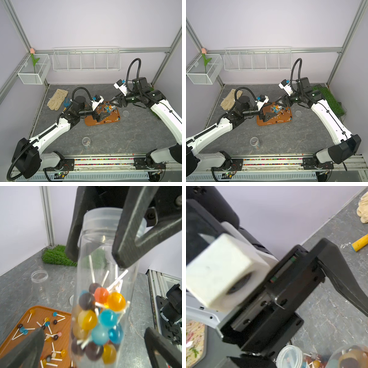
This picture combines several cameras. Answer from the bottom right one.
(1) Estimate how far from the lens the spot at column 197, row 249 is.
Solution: It's about 0.106 metres away.
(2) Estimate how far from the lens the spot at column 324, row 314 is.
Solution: It's about 0.507 metres away.
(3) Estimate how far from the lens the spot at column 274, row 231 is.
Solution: It's about 0.734 metres away.
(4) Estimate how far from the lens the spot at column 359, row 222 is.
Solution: It's about 0.573 metres away.
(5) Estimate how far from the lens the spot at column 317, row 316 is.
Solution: It's about 0.523 metres away.
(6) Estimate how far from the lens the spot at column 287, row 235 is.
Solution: It's about 0.750 metres away.
